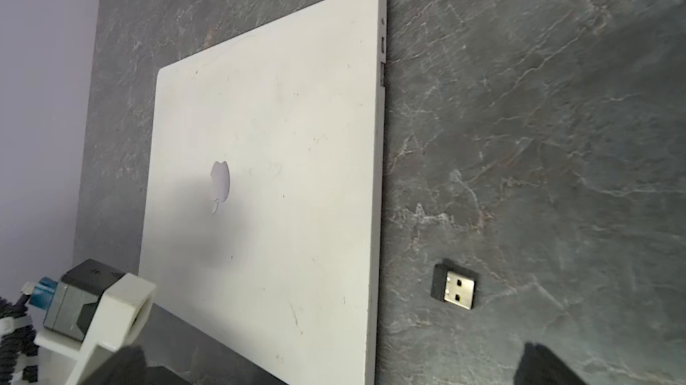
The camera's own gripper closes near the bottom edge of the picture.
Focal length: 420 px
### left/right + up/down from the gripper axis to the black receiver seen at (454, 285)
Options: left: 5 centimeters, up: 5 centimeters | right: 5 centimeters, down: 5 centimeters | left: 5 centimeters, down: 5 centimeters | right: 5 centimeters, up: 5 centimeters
right: 5 centimeters, down: 5 centimeters

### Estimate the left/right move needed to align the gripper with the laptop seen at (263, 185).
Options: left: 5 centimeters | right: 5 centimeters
left: 5 centimeters

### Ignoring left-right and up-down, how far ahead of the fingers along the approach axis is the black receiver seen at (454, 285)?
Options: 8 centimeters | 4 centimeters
8 centimeters

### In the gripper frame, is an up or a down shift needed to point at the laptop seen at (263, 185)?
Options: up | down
down

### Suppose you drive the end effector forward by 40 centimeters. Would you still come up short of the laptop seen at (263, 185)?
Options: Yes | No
No

